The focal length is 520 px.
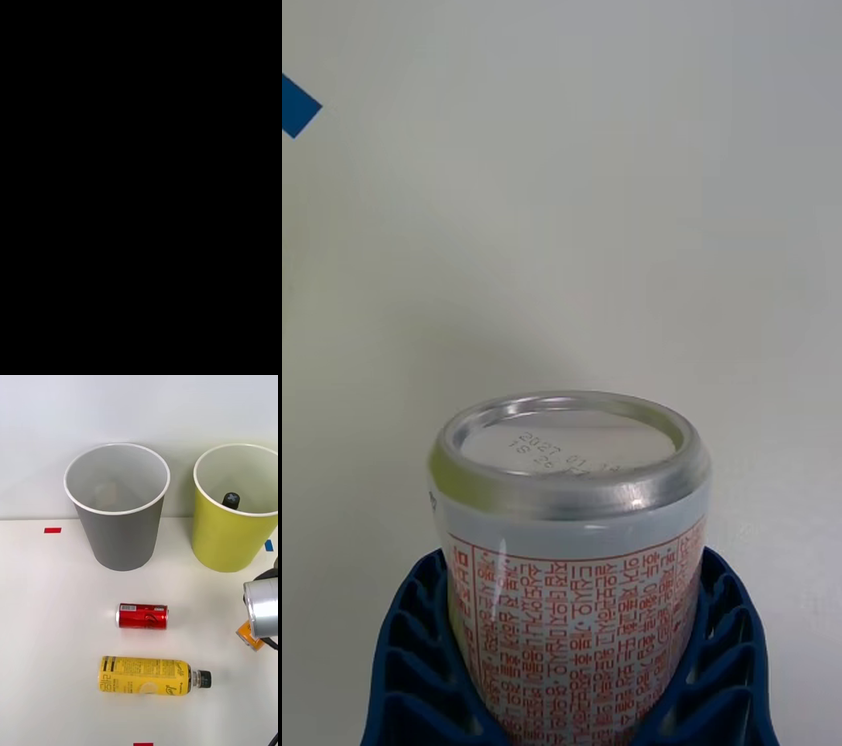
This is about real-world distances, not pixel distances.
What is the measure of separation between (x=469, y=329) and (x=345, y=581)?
10.8cm

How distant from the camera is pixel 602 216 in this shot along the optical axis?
20.8cm

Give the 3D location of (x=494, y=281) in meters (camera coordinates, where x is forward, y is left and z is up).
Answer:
(0.209, 0.027, 0.037)

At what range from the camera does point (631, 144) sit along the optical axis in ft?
0.692

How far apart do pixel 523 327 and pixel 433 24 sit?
144 millimetres

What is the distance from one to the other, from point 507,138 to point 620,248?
0.068 metres

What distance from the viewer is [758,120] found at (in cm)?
20.7

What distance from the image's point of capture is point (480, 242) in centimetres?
21.2

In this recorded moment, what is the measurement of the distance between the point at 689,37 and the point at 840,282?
120mm

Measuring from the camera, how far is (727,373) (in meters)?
0.194

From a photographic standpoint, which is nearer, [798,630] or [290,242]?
[798,630]

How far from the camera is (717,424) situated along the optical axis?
0.629 ft

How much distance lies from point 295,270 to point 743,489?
201 mm

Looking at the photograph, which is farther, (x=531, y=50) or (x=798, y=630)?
(x=531, y=50)

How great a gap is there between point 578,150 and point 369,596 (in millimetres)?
195

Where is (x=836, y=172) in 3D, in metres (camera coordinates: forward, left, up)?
(0.200, -0.108, 0.078)

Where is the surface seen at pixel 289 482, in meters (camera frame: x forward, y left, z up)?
(0.206, 0.109, -0.044)

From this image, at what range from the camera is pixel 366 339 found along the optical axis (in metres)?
0.212

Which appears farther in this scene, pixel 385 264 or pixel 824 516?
pixel 385 264

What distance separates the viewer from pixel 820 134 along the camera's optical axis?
0.203 metres

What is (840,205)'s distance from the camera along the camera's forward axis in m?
0.198
